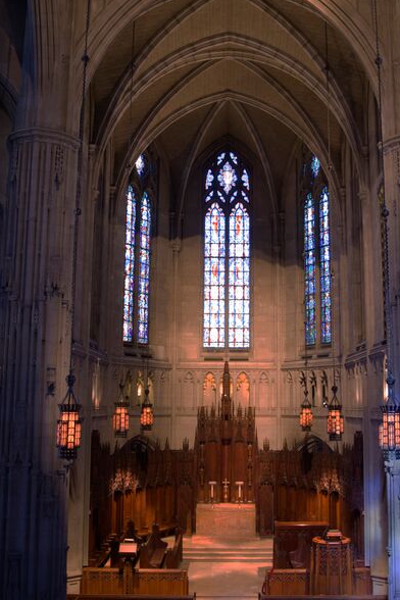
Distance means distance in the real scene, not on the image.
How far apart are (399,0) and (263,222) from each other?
18.2 m

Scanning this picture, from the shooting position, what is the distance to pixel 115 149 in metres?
30.0

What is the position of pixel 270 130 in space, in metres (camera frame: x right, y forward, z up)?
(3.09, 34.20, 7.41)

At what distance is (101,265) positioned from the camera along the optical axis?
2844 cm

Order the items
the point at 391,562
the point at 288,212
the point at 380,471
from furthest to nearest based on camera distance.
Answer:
the point at 288,212 → the point at 380,471 → the point at 391,562

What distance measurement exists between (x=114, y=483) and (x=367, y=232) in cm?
1273

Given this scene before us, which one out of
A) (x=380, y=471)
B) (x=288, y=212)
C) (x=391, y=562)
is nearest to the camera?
(x=391, y=562)

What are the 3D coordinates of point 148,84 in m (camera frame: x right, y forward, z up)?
(-1.71, 26.14, 7.17)

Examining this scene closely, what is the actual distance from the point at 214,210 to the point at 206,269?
274cm

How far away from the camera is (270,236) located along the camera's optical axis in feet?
116

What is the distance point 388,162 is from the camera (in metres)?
17.8

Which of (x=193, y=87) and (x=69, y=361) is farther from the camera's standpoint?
(x=193, y=87)

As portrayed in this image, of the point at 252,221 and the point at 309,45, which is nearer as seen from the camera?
the point at 309,45

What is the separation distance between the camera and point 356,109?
82.5 feet

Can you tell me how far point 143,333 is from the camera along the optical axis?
111 feet

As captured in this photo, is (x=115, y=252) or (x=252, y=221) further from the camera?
(x=252, y=221)

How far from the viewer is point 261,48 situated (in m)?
26.2

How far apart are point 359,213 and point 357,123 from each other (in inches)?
144

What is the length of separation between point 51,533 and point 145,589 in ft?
17.4

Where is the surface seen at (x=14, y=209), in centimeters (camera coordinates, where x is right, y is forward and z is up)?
(-406, 1761, 200)

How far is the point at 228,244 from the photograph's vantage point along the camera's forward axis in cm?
3580

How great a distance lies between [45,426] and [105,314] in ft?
39.5

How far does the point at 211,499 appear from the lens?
33022mm
